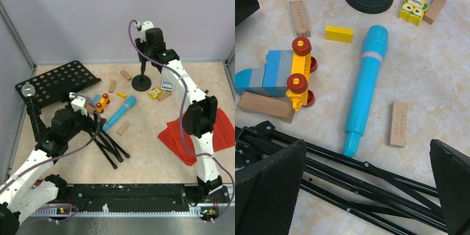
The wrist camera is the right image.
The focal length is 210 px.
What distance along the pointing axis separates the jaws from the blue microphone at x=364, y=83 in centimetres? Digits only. 17.8
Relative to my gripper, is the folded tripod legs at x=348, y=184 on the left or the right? left
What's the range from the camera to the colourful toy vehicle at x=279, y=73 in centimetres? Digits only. 30.9
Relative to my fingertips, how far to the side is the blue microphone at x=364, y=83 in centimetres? 0.5 to the left
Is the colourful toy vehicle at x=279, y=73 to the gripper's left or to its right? left
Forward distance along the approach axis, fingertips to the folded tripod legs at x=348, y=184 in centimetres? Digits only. 2.5
